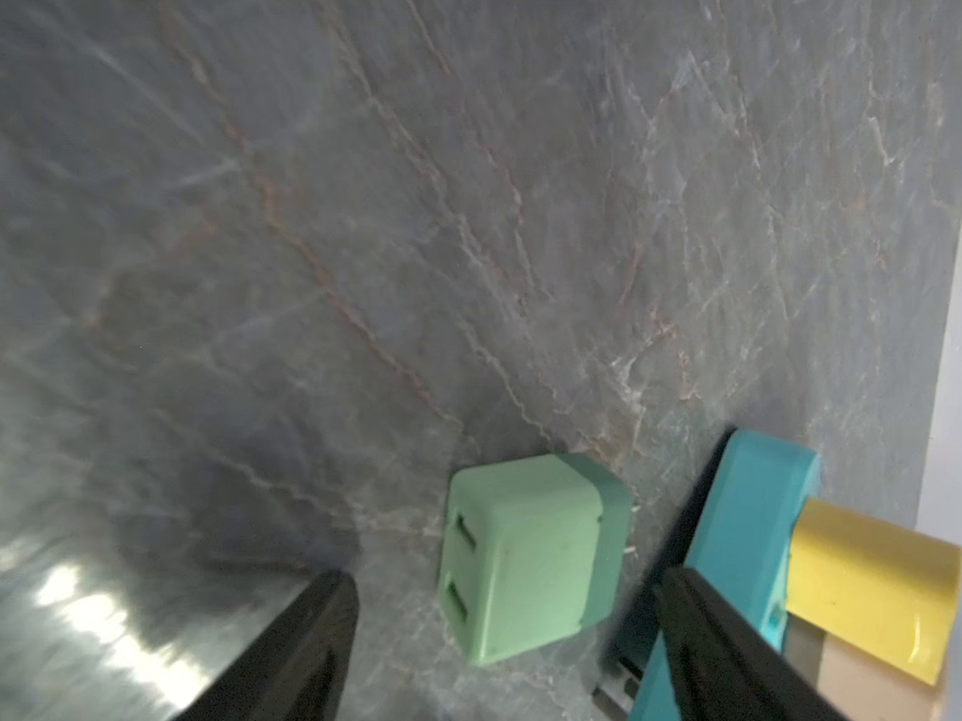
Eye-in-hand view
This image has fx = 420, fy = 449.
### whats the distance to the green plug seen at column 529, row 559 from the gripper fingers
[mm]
Distance is 9 millimetres.

